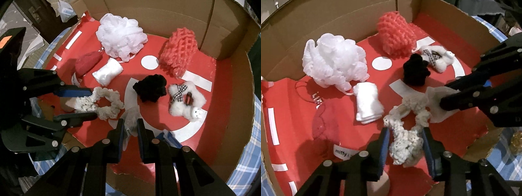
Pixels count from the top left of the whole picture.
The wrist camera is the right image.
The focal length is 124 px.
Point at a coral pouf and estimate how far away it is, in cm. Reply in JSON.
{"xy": [396, 34], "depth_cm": 16.7}
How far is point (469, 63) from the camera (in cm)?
20.3
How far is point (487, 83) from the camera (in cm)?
17.6
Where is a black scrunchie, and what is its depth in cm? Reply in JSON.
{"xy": [415, 70], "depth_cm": 15.8}
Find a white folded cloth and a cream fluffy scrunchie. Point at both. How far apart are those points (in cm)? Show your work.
White folded cloth: at (368, 102), depth ≈ 13.7 cm
Cream fluffy scrunchie: at (407, 141), depth ≈ 11.4 cm
Gap across the image ≈ 5.7 cm
Depth gap = 13.7 − 11.4 = 2.3 cm
Total distance = √(gap across the image² + depth gap²) = √(5.7² + 2.3²) = 6.1 cm
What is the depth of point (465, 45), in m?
0.20
